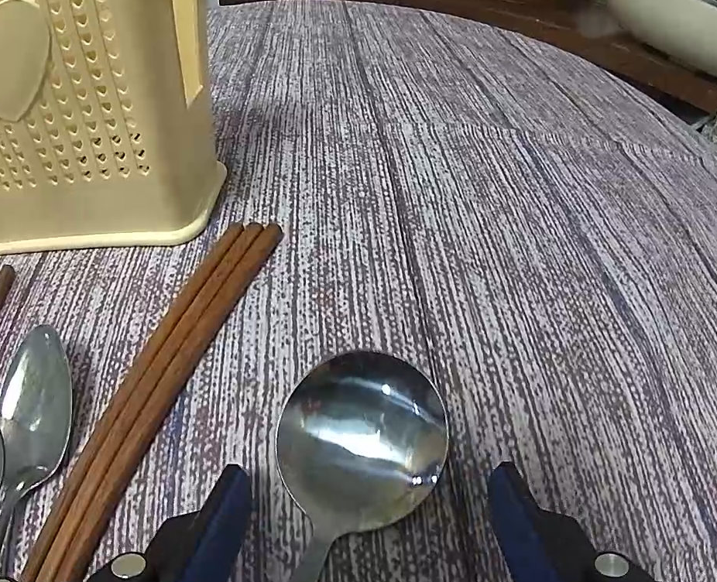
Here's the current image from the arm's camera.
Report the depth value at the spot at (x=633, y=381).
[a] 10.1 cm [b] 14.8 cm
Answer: b
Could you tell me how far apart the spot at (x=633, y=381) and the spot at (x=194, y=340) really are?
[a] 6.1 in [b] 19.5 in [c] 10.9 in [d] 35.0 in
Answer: a
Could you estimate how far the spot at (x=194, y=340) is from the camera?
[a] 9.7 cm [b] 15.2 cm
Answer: b
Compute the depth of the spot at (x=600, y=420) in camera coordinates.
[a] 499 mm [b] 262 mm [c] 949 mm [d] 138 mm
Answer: d
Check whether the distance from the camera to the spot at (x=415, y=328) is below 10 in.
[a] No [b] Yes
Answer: b
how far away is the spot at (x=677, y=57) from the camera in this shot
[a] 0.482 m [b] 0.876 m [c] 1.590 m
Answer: a
